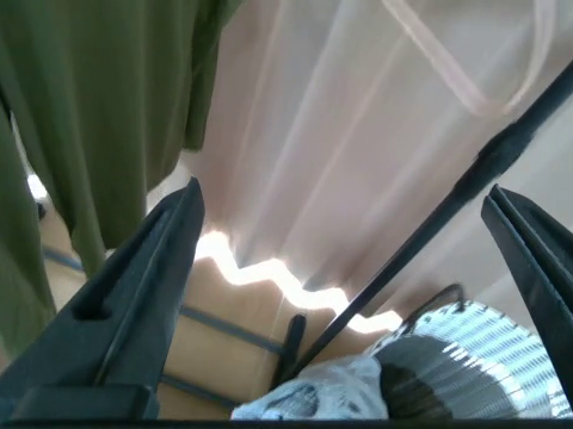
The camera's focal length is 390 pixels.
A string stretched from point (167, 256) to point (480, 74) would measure 0.566 m.
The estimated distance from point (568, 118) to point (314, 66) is 0.410 m.
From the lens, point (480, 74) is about 0.541 m away.
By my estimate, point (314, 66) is 0.584 m from the camera.
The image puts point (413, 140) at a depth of 0.649 m.
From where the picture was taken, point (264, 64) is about 0.599 m away.
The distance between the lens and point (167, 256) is 0.134 m.
